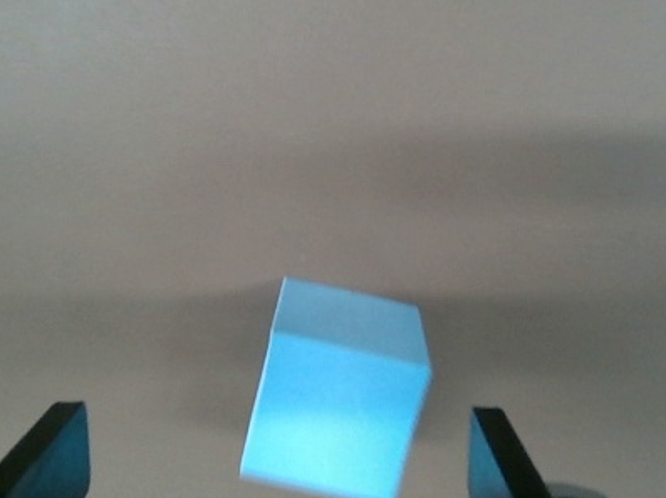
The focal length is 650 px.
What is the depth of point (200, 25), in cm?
26.8
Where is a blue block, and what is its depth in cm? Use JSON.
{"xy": [348, 368], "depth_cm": 23.3}
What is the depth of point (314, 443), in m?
0.238
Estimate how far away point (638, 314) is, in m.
0.289
